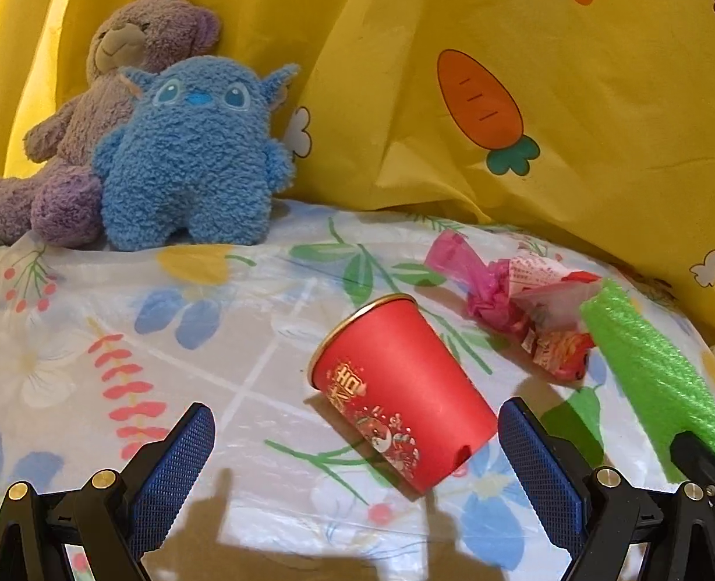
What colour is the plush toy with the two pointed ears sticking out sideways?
Light blue

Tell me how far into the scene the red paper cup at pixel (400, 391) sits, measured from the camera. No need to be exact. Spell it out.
Fifteen centimetres

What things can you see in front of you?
I can see two plush toys, a paper cup, some crumpled wrapped items, a shiny green strip, a floral cloth and a curtain with a carrot on it.

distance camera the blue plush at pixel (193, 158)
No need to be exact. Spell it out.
Twenty-six centimetres

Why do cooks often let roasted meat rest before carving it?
Resting lets the juices settle back through the meat, so less runs out when it is cut.

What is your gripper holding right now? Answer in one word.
Nothing

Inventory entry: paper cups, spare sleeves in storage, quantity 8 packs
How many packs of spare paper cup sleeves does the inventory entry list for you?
8 packs

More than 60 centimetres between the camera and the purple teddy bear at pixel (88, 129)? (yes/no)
No

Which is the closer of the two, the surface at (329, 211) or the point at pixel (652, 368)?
The point at pixel (652, 368)

